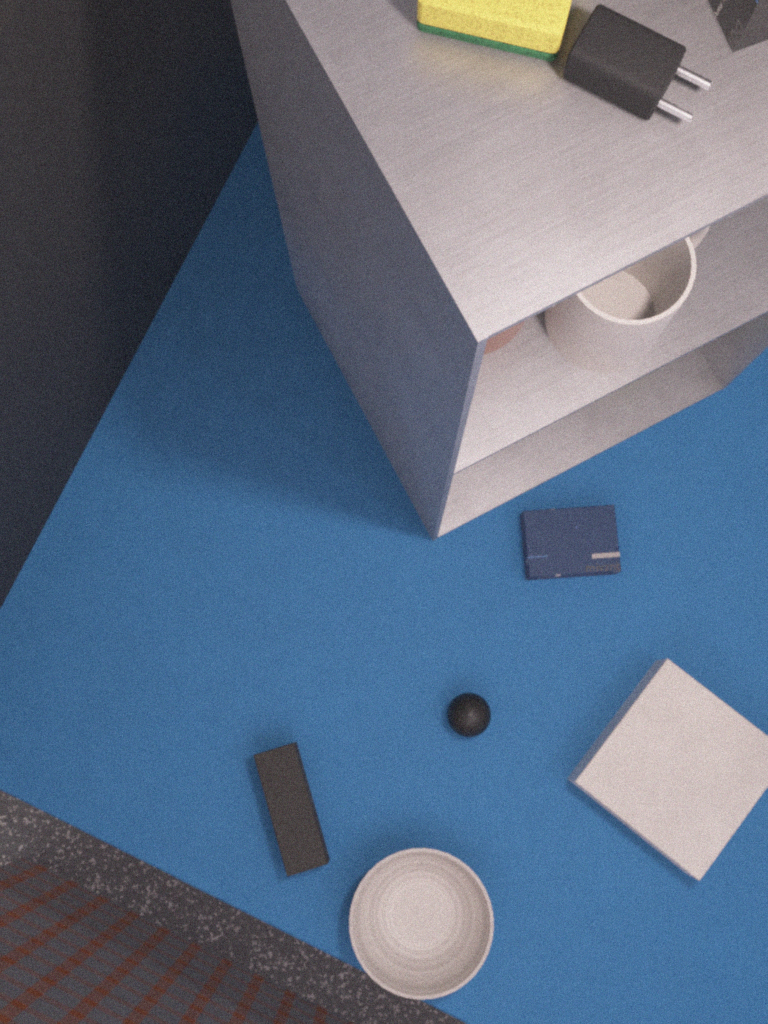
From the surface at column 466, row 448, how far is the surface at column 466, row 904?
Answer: ~48.0cm
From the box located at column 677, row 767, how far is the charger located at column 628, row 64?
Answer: ~71.3cm
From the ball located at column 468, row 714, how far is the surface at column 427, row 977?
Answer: ~24.4cm
